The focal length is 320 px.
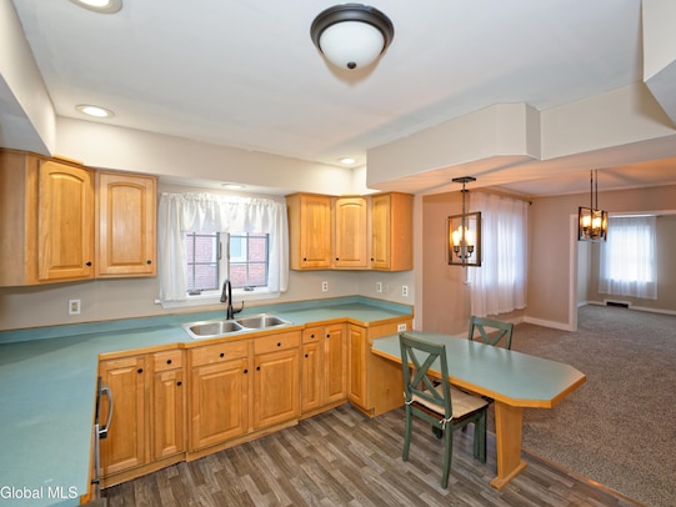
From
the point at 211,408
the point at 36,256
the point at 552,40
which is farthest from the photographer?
the point at 211,408

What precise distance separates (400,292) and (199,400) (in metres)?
2.18

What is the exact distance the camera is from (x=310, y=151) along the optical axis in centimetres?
311

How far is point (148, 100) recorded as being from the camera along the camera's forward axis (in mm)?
2089

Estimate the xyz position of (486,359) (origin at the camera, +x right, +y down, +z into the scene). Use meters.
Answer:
(1.14, 0.80, 2.43)

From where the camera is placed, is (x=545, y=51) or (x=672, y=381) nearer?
(x=545, y=51)

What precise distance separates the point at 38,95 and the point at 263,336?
2085 millimetres

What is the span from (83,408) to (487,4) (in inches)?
93.4

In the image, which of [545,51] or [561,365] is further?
[561,365]

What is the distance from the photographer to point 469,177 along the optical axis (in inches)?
101

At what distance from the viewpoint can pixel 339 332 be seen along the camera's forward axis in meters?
3.27

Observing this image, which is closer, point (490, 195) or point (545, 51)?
point (545, 51)

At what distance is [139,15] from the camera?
1.32 meters

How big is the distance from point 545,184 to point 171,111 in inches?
204

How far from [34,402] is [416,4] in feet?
7.78

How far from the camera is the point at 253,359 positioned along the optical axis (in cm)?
276

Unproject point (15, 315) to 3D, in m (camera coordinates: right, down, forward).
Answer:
(-2.31, 0.44, 2.43)

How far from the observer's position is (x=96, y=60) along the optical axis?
1.66 meters

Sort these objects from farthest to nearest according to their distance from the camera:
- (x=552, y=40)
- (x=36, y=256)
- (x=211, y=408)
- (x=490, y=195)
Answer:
(x=490, y=195)
(x=211, y=408)
(x=36, y=256)
(x=552, y=40)

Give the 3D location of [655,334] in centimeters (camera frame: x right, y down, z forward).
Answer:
(574, 146, 563)

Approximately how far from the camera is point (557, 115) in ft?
6.63

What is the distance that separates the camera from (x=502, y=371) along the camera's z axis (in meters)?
2.19

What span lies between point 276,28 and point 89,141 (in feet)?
6.22
